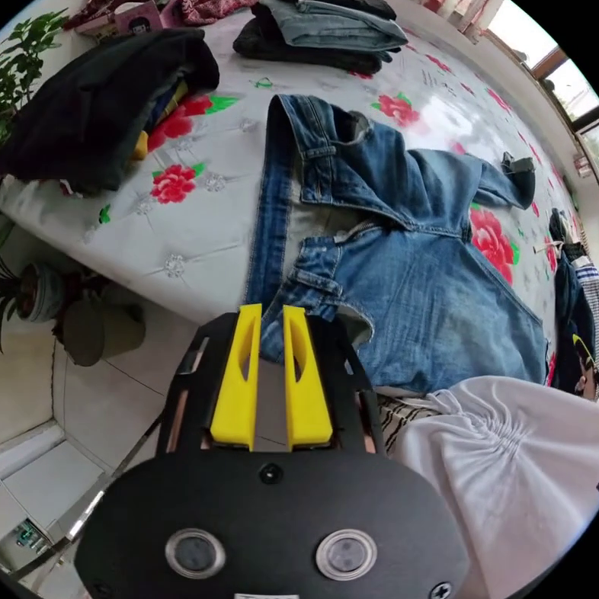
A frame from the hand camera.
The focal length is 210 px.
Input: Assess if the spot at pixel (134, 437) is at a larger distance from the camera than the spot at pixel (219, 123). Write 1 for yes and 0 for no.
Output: 1
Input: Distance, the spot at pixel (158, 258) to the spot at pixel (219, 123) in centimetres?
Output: 34.5
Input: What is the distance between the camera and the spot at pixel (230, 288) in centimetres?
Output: 35.0
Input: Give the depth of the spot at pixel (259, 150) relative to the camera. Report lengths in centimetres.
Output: 38.2
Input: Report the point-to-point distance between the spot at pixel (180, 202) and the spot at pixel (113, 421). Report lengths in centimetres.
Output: 184.8
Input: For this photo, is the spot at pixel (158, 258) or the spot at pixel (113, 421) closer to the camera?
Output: spot at pixel (158, 258)
